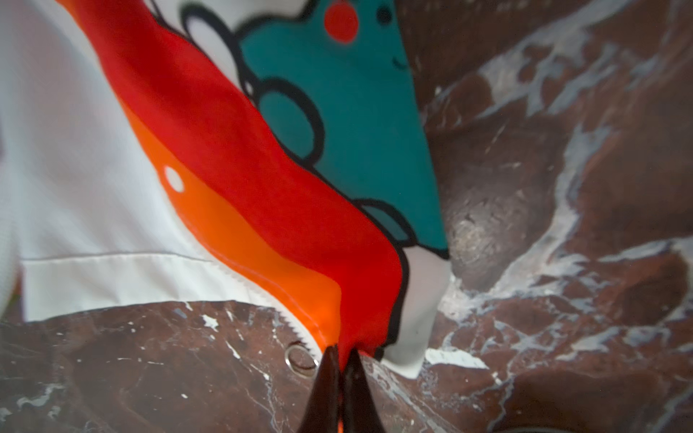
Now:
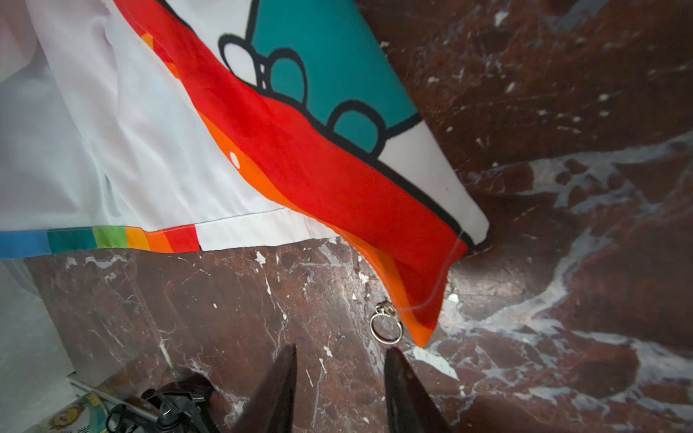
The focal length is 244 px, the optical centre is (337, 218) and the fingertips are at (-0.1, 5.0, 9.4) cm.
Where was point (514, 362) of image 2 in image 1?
[544, 322]
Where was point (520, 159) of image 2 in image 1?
[466, 70]
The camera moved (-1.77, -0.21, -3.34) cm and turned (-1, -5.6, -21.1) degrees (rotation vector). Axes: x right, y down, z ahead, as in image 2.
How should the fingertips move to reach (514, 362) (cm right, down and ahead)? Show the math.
Same point in image 1: (544, 322)
Lens distortion: small, but non-square pixels can throw off triangulation
Depth ≈ 12.6 cm
Right of the camera ≈ 9.2 cm
Down from the camera ≈ 7.0 cm
Offset = (right, down, depth) - fingertips = (9.2, 7.0, 12.6) - (-0.1, 5.0, 9.4) = (9.3, 2.0, 3.2) cm
Is that point where the fingertips would close? no
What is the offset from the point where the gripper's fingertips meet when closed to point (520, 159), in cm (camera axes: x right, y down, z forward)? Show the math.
Same point in image 1: (466, 70)
Lens distortion: small, but non-square pixels can throw off triangulation
Depth ≈ 10.4 cm
Right of the camera = (x - centre x) × depth / focal length = (520 - 337) × 10.4 / 244 = 7.8 cm
Down from the camera = (y - centre y) × depth / focal length = (159 - 218) × 10.4 / 244 = -2.5 cm
Offset = (right, down, depth) - fingertips = (7.8, -2.5, 10.4) - (-0.1, 5.0, 9.4) = (7.9, -7.5, 1.0) cm
Is that point where the fingertips would close? no
